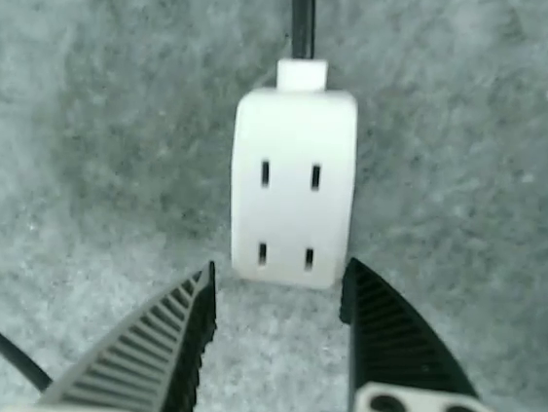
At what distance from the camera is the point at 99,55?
0.411 ft

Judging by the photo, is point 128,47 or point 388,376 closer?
point 388,376

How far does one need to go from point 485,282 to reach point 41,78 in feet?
0.475

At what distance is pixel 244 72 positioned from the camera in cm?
12.2

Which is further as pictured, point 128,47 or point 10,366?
point 10,366

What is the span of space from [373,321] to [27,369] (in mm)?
139

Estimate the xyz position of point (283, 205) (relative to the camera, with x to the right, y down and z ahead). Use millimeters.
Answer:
(3, 0, 115)

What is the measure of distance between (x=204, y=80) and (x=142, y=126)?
24mm

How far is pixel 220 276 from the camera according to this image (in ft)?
0.467

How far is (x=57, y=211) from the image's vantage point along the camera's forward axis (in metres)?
0.143

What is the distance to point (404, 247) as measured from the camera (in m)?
0.131

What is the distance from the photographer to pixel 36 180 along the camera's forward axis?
0.141 metres

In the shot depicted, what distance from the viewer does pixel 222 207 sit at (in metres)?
0.135

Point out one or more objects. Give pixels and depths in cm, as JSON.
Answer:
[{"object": "outlet socket", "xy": [294, 186], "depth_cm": 11.3}]

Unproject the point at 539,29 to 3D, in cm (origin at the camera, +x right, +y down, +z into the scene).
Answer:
(6.5, -4.3, 10.9)

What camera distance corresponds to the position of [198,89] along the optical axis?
0.409 ft

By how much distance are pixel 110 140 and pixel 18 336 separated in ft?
0.284

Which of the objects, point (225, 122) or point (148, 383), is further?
point (225, 122)
